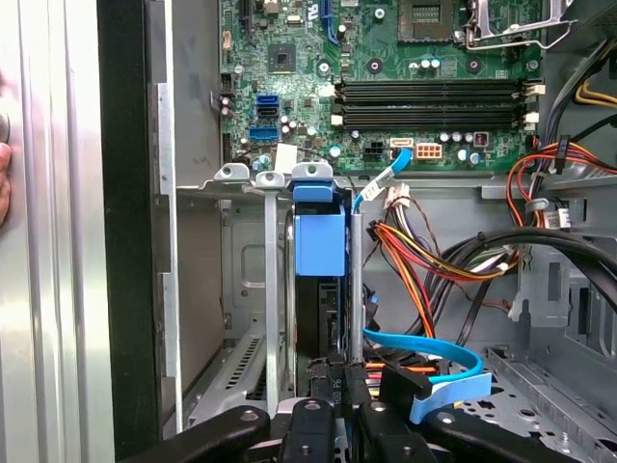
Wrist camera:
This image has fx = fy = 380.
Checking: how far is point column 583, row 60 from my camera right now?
0.296 m

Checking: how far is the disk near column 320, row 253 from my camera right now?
0.166 m

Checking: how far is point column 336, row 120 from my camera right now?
0.280 m

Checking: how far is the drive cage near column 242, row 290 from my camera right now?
0.328 m

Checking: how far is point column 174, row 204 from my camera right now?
0.159 m

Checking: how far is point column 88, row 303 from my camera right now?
0.341 m

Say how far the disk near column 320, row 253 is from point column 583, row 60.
0.287 m

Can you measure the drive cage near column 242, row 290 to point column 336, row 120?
0.161 m

